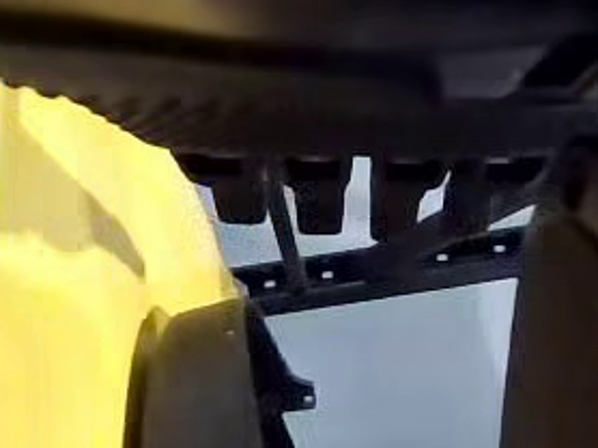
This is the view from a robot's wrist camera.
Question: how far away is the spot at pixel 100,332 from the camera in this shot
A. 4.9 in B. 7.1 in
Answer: B.

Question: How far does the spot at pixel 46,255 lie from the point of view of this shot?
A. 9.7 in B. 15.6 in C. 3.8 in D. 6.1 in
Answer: D.

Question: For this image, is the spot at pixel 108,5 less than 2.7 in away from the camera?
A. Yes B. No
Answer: A.

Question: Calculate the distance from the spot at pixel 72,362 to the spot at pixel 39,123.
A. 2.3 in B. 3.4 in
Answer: A.

